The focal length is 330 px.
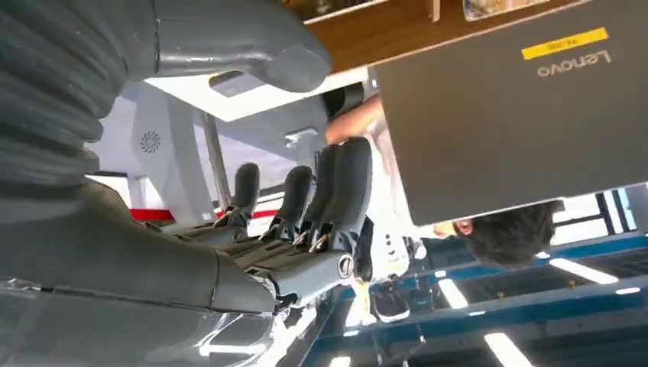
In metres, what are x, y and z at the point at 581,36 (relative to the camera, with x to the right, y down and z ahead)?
(0.243, -0.142, 0.310)

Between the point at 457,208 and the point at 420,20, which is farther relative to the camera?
the point at 457,208

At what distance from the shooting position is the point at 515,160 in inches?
11.73

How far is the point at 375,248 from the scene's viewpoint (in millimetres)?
2052

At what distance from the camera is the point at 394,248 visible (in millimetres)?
2102

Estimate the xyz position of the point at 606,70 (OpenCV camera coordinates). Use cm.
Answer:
(25.6, -10.5, 29.8)

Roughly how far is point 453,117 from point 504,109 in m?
0.046

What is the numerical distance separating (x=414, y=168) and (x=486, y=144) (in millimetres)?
69

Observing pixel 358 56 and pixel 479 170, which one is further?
pixel 479 170

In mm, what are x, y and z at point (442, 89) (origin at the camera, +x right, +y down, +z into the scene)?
(119, -97, 333)

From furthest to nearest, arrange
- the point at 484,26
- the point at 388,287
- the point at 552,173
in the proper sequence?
the point at 388,287 → the point at 552,173 → the point at 484,26

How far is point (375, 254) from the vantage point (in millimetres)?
2039

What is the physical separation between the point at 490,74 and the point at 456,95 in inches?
1.47

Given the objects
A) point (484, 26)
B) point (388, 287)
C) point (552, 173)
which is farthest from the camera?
point (388, 287)

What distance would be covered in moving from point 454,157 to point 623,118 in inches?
5.65

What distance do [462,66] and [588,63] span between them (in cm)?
10.9

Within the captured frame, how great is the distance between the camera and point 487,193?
29.6cm

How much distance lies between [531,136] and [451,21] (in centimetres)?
17.1

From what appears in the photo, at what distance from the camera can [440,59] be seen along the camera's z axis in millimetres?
340

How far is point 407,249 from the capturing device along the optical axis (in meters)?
2.189

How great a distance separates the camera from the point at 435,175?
0.313m

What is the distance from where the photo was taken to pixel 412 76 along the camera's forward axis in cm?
34.5

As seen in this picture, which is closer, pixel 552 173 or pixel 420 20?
pixel 420 20
